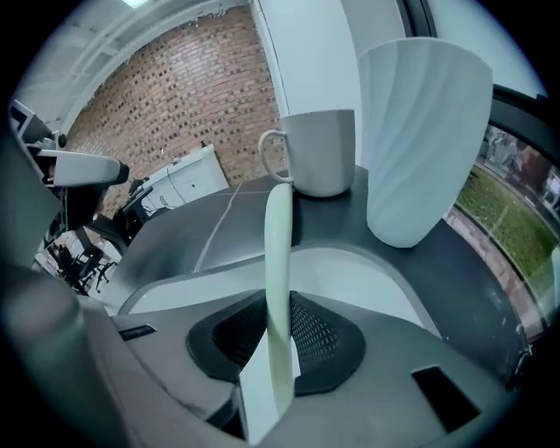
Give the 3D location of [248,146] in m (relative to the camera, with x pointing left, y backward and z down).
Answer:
(0.525, -2.170, -1.415)

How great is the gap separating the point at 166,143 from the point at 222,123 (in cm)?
110.1

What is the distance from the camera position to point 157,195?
1.679 metres

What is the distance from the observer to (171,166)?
1520 millimetres

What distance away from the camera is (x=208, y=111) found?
1.627m

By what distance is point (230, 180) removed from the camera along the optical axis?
2.525m

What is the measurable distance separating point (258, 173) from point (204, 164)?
117.8cm

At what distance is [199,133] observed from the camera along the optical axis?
5.977ft

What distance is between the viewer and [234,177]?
8.184 ft

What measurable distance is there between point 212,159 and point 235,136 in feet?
1.978

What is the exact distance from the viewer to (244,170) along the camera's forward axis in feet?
8.040

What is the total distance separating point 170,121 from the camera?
153.1cm

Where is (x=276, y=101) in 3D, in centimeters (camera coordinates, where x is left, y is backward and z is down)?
(0.2, -172.9, -203.3)

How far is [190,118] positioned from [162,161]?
982 millimetres

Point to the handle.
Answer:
[278,255]
